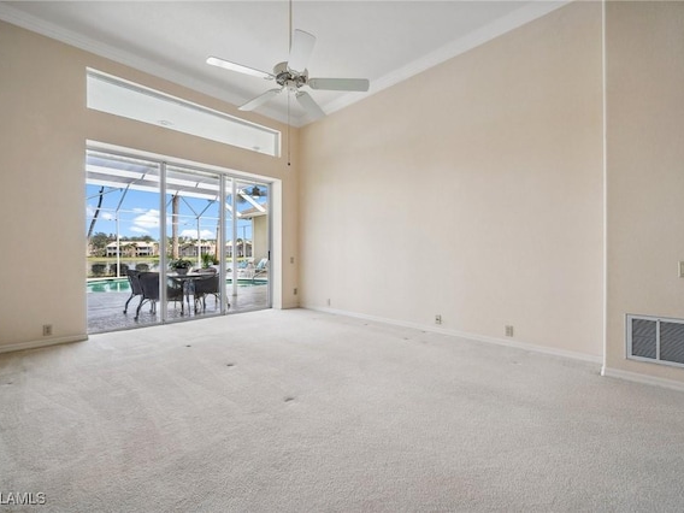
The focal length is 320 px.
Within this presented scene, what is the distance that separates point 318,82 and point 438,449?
10.2ft

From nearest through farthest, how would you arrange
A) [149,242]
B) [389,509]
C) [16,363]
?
[389,509]
[16,363]
[149,242]

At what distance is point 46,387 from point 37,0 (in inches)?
159

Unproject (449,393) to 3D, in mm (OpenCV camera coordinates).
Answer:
(877, 1109, 2598)

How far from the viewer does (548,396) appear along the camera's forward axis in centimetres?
251

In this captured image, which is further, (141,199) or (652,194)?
(141,199)

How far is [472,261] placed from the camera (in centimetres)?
416

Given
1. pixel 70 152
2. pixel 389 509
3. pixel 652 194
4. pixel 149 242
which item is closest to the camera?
pixel 389 509

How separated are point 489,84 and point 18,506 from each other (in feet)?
17.4

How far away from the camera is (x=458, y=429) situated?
2048 mm

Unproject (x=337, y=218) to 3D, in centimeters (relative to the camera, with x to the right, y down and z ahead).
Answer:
(-7, -70, 596)

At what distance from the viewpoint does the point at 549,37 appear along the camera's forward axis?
3.53 metres

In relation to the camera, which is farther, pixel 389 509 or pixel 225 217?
pixel 225 217

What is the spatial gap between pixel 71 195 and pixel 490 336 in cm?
557

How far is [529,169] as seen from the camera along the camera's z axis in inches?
145

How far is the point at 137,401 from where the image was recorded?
8.12 feet

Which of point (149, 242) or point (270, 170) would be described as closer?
point (149, 242)

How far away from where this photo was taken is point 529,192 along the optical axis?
369 centimetres

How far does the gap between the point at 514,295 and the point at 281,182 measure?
4631 mm

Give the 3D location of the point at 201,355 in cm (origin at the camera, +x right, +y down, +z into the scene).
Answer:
(-154, 109, 358)

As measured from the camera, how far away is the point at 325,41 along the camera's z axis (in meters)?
4.20

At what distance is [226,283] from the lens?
6004 millimetres

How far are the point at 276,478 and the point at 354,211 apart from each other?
450 cm
